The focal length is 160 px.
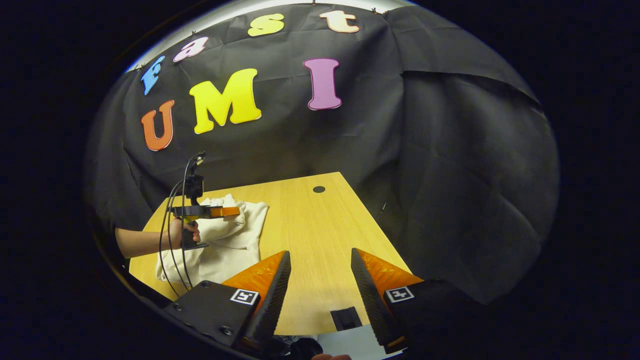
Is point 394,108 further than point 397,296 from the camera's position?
Yes

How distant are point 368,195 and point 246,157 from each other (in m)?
0.754

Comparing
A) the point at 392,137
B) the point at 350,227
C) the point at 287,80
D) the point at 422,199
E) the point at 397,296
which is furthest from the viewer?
the point at 392,137

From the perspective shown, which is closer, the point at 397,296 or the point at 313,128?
the point at 397,296

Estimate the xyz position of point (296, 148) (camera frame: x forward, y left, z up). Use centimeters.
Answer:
(76.2, 11.7, 19.9)

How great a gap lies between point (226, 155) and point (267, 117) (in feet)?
0.986

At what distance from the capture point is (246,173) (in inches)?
30.44

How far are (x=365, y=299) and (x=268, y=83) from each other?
82.4 centimetres

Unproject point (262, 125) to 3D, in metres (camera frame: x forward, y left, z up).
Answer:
(0.667, 0.272, 0.308)

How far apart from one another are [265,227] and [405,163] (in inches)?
29.41

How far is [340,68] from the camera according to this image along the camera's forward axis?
57.8cm

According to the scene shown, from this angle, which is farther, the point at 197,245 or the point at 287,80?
the point at 287,80

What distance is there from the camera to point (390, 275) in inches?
3.49

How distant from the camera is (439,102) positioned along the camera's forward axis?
43.4 cm

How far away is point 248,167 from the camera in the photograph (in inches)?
29.92

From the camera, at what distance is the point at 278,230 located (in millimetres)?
505

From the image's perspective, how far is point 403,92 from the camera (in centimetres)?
62.4

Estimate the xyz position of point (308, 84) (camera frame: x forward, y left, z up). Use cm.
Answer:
(60.5, 5.5, 51.8)

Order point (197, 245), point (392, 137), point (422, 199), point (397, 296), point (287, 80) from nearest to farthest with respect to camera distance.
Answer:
point (397, 296)
point (197, 245)
point (287, 80)
point (422, 199)
point (392, 137)

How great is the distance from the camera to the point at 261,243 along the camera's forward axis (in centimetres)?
45.1

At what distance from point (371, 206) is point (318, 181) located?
1.582 ft

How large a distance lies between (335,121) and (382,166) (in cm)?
38.4

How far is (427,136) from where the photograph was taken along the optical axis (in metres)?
0.568
